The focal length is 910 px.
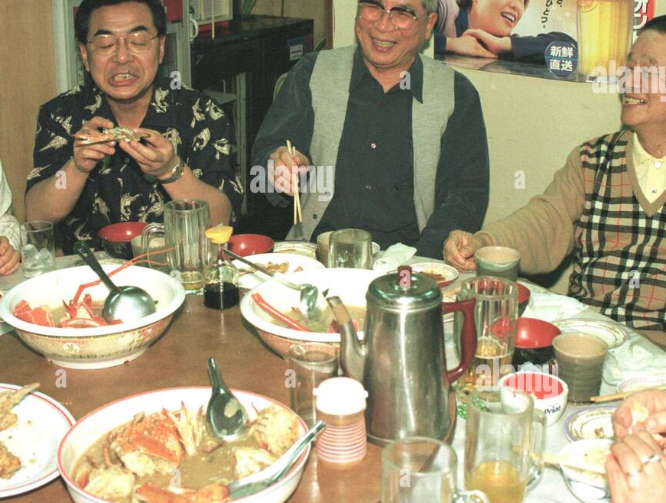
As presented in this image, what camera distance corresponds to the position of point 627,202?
2.62 meters

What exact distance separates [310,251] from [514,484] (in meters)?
1.12

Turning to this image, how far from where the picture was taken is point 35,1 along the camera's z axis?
395cm

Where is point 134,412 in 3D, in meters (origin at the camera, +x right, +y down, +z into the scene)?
(-0.33, 0.27, 1.52)

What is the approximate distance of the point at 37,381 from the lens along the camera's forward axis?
5.61ft

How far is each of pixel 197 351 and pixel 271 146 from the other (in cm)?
140

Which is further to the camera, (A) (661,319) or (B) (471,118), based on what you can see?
(B) (471,118)

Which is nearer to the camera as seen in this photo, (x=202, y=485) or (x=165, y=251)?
(x=202, y=485)

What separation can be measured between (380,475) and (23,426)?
628mm

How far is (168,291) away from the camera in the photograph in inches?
75.2

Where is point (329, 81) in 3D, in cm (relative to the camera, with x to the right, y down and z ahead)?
(-1, -59, 313)

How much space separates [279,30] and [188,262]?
12.2 ft

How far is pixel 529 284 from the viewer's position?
2.27 metres

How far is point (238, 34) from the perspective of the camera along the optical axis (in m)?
5.35

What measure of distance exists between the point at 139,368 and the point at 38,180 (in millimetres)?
1288

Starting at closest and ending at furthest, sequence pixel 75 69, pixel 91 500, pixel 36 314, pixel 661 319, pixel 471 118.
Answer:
pixel 91 500
pixel 36 314
pixel 661 319
pixel 471 118
pixel 75 69

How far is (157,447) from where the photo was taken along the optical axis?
141 centimetres

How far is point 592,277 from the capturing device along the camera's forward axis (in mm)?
2691

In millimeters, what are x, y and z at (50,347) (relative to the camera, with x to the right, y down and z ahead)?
(-525, 179, 1683)

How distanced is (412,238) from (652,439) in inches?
73.0

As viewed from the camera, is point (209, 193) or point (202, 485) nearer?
point (202, 485)

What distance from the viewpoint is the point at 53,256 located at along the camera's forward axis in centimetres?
227

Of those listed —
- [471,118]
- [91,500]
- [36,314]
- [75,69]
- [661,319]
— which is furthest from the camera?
[75,69]
